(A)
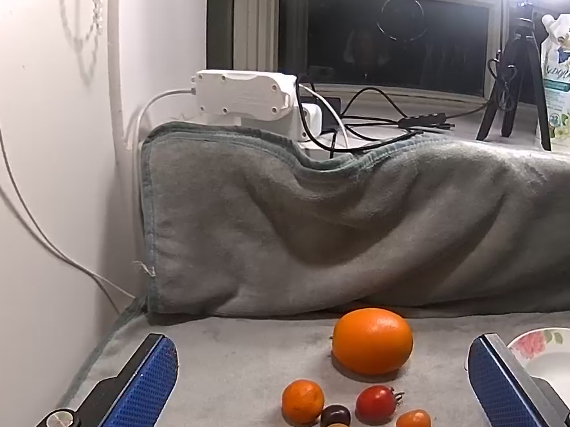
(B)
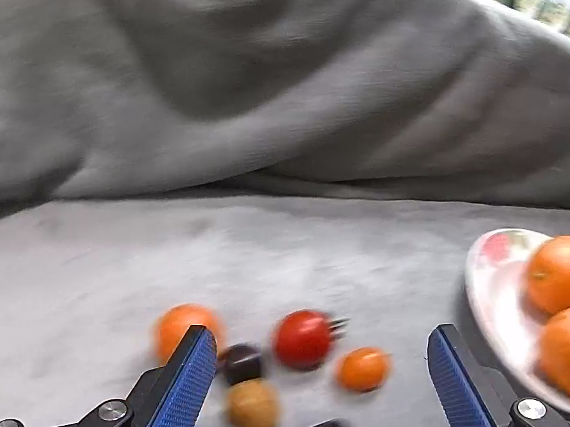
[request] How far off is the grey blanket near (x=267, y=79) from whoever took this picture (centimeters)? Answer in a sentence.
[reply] It's roughly 26.4 centimeters from the lens.
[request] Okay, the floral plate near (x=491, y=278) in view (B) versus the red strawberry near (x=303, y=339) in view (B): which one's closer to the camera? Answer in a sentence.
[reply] It's the red strawberry.
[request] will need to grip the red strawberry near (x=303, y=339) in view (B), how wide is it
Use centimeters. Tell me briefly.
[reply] roughly 3.2 centimeters
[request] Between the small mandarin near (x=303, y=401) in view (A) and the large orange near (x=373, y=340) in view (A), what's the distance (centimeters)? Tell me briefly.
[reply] Looks like 8.4 centimeters.
